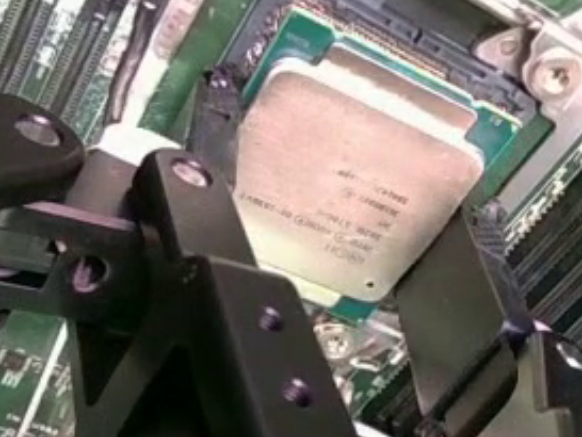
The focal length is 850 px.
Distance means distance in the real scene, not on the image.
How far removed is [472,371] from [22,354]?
0.339ft

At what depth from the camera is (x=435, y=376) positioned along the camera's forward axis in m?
0.138

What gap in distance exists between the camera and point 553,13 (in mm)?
140

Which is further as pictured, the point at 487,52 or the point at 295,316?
the point at 487,52

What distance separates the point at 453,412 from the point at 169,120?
6.9cm

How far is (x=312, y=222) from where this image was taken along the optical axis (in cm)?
15.0

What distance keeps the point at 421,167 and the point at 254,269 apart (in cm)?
5.6

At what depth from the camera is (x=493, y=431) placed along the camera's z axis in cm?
11.5

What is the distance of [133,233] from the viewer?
0.108 meters

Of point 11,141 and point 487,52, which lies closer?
point 11,141

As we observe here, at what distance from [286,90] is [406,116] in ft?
0.066

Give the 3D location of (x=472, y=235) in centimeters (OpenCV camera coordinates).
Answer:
(3.0, 0.3, 14.2)

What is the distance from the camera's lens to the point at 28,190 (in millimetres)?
101

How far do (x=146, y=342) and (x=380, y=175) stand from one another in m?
0.059

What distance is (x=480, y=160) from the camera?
0.468 feet

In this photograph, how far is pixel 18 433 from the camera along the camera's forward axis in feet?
0.653

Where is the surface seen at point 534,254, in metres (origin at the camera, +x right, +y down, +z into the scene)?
(0.048, 0.007, 0.169)

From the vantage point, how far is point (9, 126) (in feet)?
0.349

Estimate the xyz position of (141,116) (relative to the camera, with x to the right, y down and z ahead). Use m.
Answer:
(-0.026, -0.018, 0.149)
